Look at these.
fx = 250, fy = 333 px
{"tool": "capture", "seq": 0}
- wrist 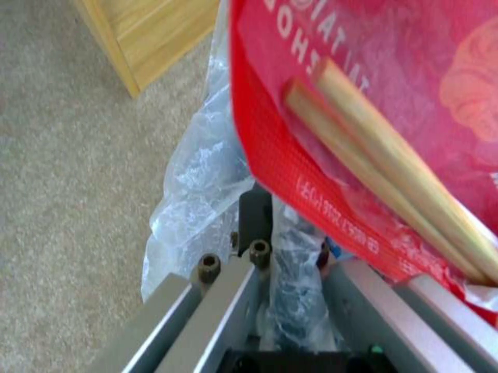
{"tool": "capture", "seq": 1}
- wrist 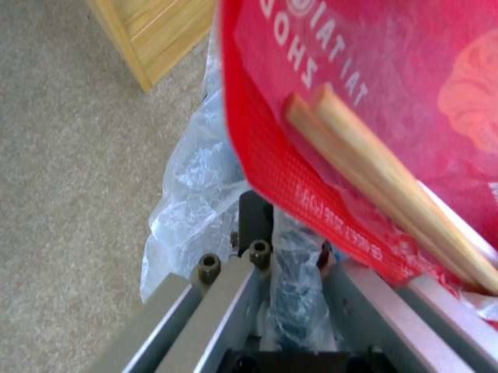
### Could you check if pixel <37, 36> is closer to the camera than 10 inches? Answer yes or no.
No

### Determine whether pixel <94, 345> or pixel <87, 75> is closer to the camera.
Pixel <94, 345>

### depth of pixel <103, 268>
Approx. 15.5 inches

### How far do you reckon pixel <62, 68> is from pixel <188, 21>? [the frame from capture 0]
Approx. 9.3 inches

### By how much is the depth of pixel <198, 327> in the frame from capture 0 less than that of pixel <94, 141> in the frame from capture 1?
14.4 inches

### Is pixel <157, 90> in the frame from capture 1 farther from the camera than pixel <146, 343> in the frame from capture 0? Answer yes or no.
Yes

